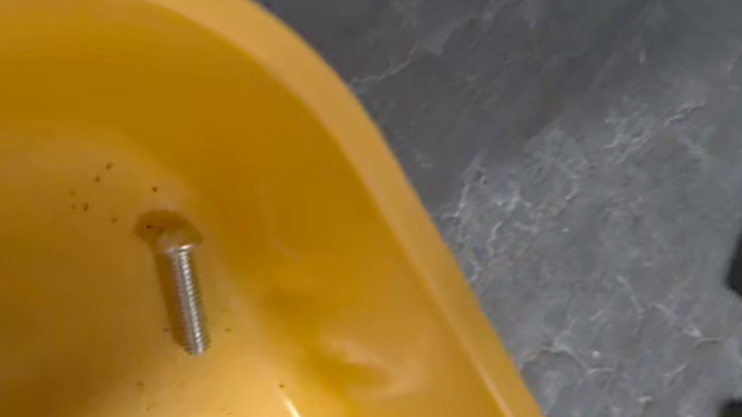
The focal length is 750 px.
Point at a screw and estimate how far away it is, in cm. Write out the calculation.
Pixel: (179, 242)
Endpoints: (174, 231), (190, 353)
Size in pixels = √((190 − 174)² + (353 − 231)²) = 123 px
True size ≈ 2.4 cm
Depth = focal length × true size ÷ size in pixels = 750 × 2.4 ÷ 123 = 14.6 cm
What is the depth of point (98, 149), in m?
0.147
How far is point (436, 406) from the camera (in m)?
0.126
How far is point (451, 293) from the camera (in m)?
0.108
